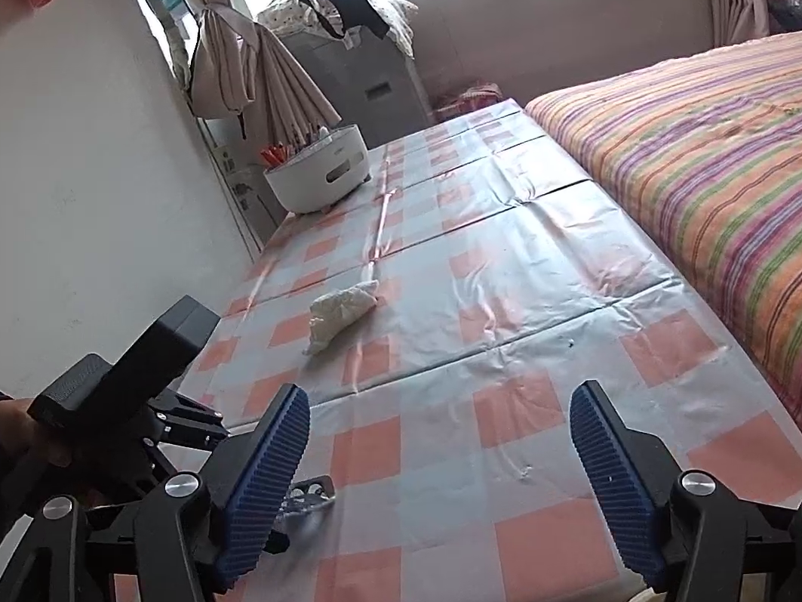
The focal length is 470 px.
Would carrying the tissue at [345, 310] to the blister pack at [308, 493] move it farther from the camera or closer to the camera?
closer
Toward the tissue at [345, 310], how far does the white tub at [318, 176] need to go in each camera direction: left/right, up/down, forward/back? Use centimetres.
right: 13.3 cm, then down: 22.2 cm, then back: 38.2 cm
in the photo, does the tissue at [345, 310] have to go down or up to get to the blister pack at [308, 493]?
down
